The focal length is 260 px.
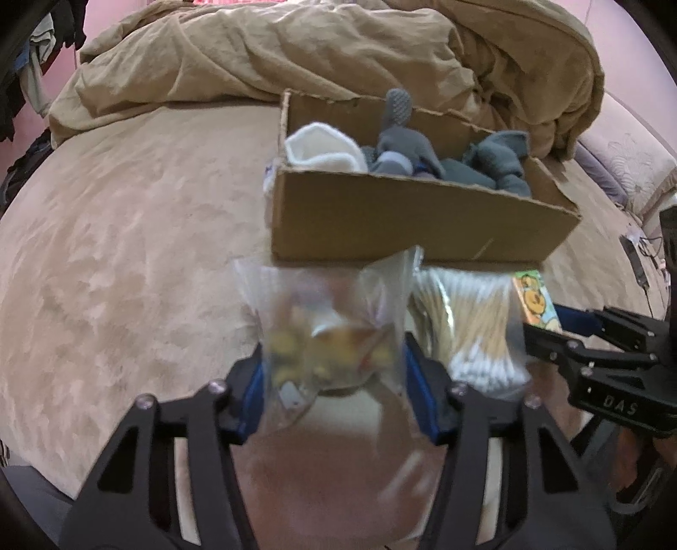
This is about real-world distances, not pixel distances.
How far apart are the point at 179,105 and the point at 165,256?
0.34 meters

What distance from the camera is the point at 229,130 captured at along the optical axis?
25.6cm

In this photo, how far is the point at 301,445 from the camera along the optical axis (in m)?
0.10

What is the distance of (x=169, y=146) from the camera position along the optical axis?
8.96 inches

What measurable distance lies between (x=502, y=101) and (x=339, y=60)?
339 millimetres

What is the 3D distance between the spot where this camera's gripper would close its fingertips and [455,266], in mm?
107

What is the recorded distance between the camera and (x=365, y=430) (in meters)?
0.11

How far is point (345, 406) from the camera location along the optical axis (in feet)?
0.39

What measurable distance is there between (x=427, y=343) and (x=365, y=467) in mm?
76

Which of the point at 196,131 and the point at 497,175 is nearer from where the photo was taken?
the point at 497,175

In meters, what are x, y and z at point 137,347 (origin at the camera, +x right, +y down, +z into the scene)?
(-0.112, 0.042, 0.111)

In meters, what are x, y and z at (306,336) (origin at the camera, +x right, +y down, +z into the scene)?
(-0.013, 0.027, 0.107)

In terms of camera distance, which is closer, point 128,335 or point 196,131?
point 128,335

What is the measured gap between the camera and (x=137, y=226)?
0.509ft

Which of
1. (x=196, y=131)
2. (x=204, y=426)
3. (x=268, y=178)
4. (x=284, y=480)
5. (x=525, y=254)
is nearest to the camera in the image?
(x=204, y=426)

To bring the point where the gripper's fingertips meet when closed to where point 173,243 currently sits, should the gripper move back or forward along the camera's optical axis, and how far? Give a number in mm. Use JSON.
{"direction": "forward", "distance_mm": 21}

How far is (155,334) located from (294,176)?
0.11 meters

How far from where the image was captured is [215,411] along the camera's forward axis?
0.214 ft

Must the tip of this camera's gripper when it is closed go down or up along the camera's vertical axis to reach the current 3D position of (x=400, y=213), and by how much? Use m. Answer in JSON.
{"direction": "up", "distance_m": 0.065}

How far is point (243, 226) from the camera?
17.0 cm

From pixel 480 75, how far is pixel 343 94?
0.28 metres

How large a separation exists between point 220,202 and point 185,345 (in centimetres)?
11.4

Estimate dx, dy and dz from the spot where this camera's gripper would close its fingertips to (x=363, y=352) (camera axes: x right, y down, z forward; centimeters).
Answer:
(1.2, 0.0, -1.9)

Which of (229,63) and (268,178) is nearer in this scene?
(268,178)

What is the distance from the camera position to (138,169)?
19.8 cm

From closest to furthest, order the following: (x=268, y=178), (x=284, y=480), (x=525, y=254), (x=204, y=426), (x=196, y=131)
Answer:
(x=204, y=426)
(x=284, y=480)
(x=268, y=178)
(x=525, y=254)
(x=196, y=131)

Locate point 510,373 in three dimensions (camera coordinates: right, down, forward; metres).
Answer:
(0.096, 0.055, 0.112)
